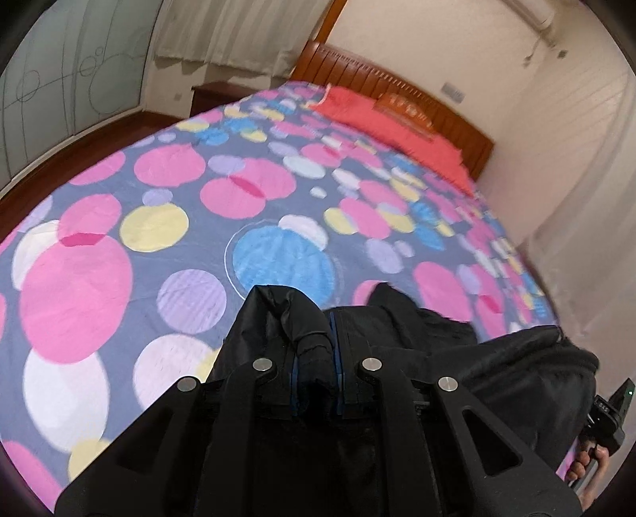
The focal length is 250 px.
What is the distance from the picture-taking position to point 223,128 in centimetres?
54.5

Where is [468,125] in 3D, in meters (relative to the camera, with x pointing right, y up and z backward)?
(1.013, 0.886, -1.247)

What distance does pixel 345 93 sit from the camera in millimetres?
1169

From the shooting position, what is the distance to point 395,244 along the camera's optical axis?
466 mm

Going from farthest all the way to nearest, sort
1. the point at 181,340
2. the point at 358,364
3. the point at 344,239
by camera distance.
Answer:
1. the point at 344,239
2. the point at 181,340
3. the point at 358,364

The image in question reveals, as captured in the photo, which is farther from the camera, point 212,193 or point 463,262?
point 463,262

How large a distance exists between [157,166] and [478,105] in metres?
1.834

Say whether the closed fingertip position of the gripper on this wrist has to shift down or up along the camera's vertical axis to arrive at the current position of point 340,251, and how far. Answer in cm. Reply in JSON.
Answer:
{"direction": "up", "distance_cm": 4.2}

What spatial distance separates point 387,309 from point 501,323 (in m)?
0.385

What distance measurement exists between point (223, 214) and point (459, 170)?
1.271 metres

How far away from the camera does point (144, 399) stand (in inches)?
5.63

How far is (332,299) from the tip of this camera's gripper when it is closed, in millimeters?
184

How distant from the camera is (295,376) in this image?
2.90 inches

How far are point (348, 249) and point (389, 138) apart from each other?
0.874 m

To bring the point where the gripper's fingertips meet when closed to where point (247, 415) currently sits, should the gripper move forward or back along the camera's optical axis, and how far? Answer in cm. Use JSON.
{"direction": "back", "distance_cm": 7.8}

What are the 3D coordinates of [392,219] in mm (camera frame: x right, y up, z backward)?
(167, 83, -533)

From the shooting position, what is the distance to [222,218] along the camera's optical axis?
13.00 inches

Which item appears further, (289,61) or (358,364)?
(289,61)

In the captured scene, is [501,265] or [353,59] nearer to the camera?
[501,265]

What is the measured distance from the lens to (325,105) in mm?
1096

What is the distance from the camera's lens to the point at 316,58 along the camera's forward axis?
1151mm

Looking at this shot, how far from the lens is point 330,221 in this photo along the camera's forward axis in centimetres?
43.3

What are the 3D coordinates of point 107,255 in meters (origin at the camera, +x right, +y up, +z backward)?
(-0.249, 0.001, -0.209)

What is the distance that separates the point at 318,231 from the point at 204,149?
30.8cm

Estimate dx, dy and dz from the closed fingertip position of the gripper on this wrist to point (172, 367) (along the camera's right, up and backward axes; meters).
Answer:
(-0.132, -0.066, -0.046)

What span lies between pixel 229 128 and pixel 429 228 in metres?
0.586

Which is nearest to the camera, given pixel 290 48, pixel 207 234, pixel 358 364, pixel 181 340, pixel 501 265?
pixel 358 364
